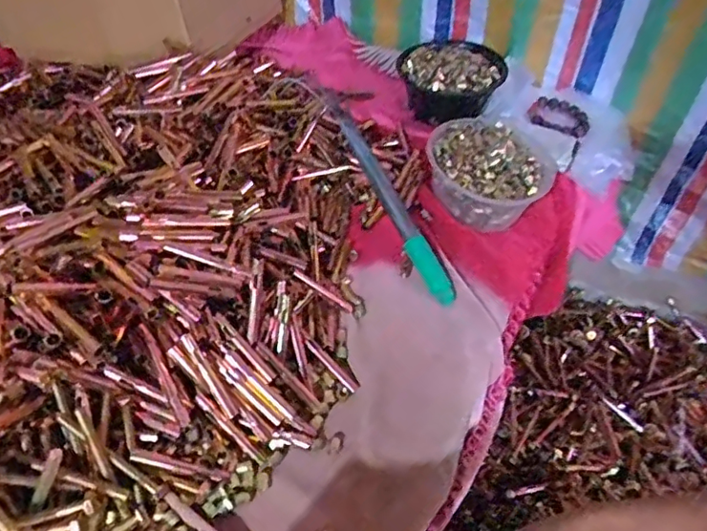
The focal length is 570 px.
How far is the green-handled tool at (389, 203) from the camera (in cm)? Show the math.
Edges: (323, 93), (452, 303)
Physical span across the line of sight ≈ 30.2 cm
Span in the image = √((452 - 323)² + (303 - 93)²) = 246 px
Depth = focal length · physical span / span in the image = 570 · 30.2 / 246 = 70.0 cm
